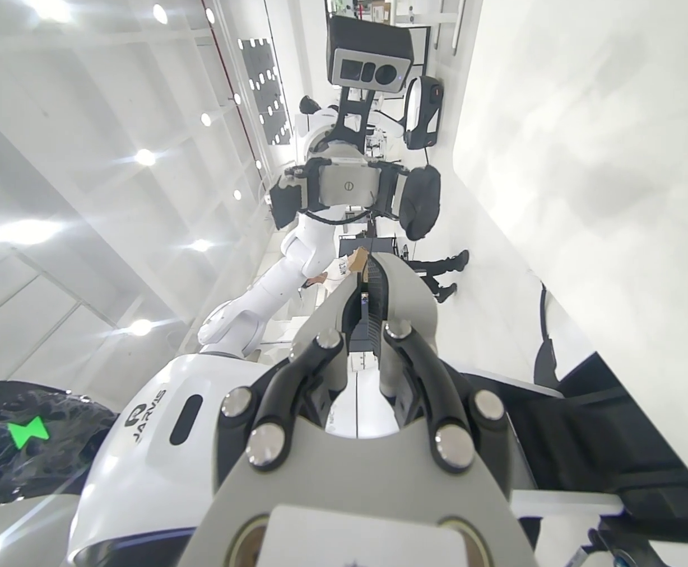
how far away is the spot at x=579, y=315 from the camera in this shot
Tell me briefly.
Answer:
Somewhere near 255 mm.
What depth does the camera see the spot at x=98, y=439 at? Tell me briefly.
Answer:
Roughly 501 mm.
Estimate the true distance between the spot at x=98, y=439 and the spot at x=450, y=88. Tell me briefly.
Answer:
The distance is about 3027 mm.
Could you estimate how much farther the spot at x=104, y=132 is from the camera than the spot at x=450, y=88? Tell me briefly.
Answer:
The spot at x=104, y=132 is farther by 1886 mm.
